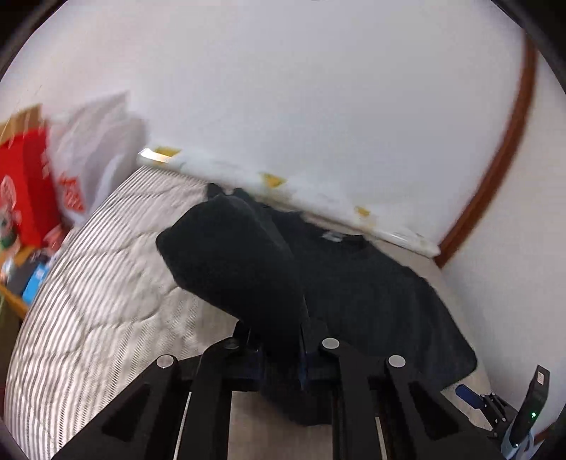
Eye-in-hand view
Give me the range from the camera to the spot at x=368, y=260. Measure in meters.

0.370

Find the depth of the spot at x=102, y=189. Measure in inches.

13.2

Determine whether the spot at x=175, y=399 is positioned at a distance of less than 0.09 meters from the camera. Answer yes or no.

Yes

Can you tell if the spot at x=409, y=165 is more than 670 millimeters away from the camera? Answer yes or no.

No

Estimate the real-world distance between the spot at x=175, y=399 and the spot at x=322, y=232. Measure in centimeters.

37.6

